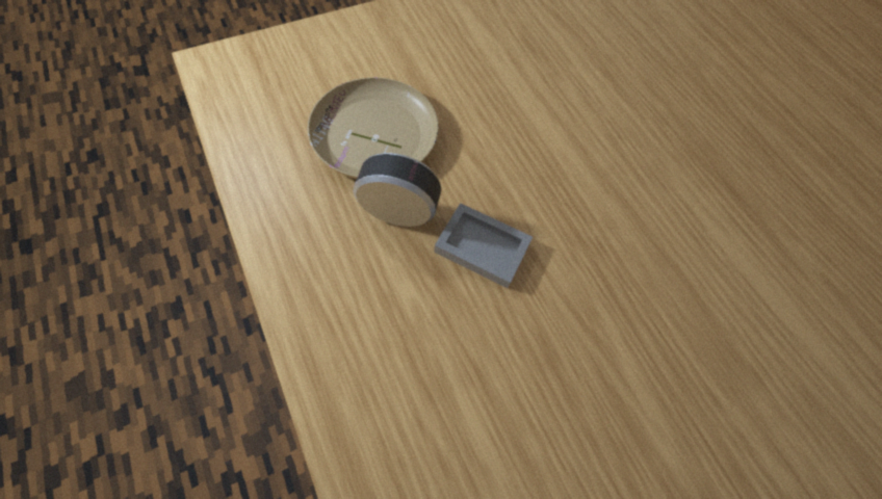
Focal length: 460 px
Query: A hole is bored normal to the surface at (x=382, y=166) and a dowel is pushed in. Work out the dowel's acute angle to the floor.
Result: 72°
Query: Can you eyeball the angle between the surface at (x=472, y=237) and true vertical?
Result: 90°
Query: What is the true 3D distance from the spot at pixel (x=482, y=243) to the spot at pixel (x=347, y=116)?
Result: 23.1 cm
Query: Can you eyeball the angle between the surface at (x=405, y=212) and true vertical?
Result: 0°
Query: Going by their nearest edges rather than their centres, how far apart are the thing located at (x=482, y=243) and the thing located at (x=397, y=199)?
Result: 1.7 cm
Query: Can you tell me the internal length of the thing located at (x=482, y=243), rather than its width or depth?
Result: 6.9 cm
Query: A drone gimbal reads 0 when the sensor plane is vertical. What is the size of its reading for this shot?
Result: 63°
